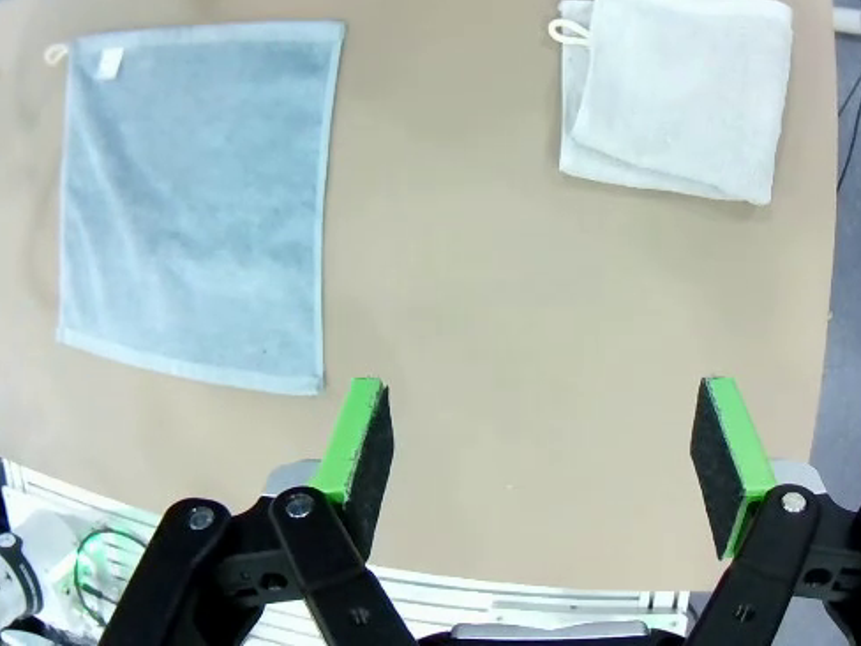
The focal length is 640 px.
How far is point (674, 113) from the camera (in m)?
0.498
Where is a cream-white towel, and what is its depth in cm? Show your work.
Position in the image: (680, 90)
Edge pixels: (561, 73), (783, 104)
Size in pixels = √((783 - 561)² + (104 - 73)²) = 224 px
Physical size ≈ 18.9 cm
Distance = focal length × physical size / size in pixels = 640 × 18.9 / 224 = 54.0 cm
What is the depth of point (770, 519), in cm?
9.0
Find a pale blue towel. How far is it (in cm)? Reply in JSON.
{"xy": [203, 196], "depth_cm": 56.3}
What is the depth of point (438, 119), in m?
0.544
